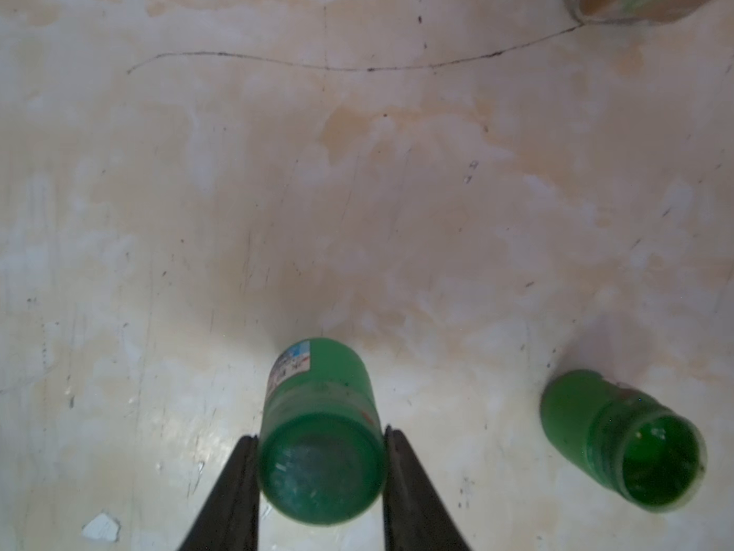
<question>Give the 3D distance separating the spot at (x=379, y=313) and the upright green paint jar at (x=318, y=385). Report lengths in cm.</question>
<answer>Roughly 5 cm in a straight line.</answer>
<question>Estimate how far from the lens the upright green paint jar at (x=318, y=385) is. Report lengths in cm.</question>
<answer>9 cm, roughly.</answer>
<question>Calculate the distance from the spot at (x=442, y=164) to the spot at (x=230, y=448). Report lengths in cm.</question>
<answer>Just about 13 cm.</answer>
<question>Depth estimate for the spot at (x=299, y=404), please. Report lengths in cm.</question>
<answer>Somewhere near 9 cm.</answer>
<question>Find the distance between the spot at (x=38, y=169) and the spot at (x=299, y=404). Report lengths in cm.</question>
<answer>roughly 12 cm</answer>
<question>Which is at a greater distance from the camera, the spot at (x=652, y=45) or the spot at (x=208, y=363)?</question>
<answer>The spot at (x=652, y=45), by depth.</answer>
<question>Guess how far the spot at (x=38, y=169) is from the lens. Report lengths in cm.</question>
<answer>11 cm.</answer>
